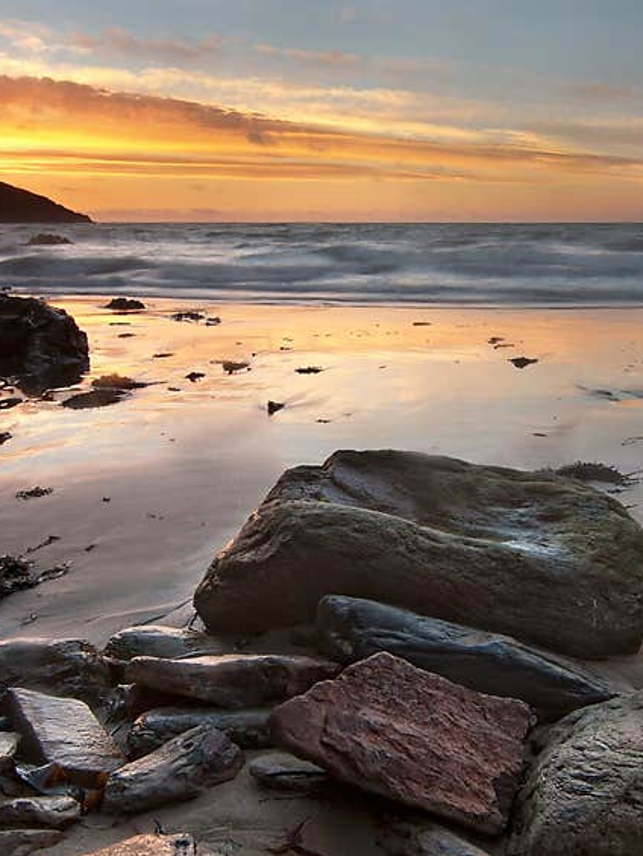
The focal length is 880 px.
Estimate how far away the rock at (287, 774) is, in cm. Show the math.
Edges: (246, 767), (328, 777)
Actual size: about 24.7 cm
Apparent size = sqrt((328 - 246)^2 + (777 - 767)^2) = 83 px
Distance = focal length * actual size / apparent size = 880 * 24.7 / 83 = 261.9 cm
